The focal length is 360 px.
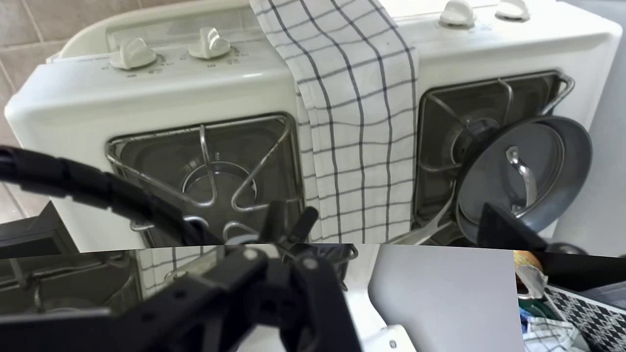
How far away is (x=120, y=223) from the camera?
1.556ft

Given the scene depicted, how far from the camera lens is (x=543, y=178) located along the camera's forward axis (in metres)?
0.540

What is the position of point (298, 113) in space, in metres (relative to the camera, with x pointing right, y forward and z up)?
(-0.022, 0.439, 0.078)

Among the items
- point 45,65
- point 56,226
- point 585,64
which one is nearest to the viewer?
point 45,65

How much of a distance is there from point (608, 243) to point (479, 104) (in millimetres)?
347

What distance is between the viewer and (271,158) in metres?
0.465

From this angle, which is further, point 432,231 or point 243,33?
point 432,231

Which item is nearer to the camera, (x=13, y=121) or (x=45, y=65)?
(x=13, y=121)

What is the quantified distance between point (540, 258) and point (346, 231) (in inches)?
17.14

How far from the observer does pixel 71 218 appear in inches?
17.91

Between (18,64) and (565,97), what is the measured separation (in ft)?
4.198

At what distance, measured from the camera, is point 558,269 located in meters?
0.105

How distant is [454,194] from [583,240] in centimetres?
29.5

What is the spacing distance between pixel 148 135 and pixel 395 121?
0.305 m

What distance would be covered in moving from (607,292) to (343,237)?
0.449 m

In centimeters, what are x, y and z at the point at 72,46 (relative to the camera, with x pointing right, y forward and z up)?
(-31.9, 47.2, 17.2)

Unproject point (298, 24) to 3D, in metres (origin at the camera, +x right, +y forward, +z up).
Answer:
(-0.022, 0.466, 0.198)

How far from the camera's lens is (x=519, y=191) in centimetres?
54.2

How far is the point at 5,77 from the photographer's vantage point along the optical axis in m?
0.990

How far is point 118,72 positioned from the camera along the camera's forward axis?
42.1 cm

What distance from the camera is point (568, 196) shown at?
0.539m

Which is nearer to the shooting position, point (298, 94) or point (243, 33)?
point (298, 94)

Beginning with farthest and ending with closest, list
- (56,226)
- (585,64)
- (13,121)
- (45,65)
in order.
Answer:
(56,226)
(585,64)
(45,65)
(13,121)
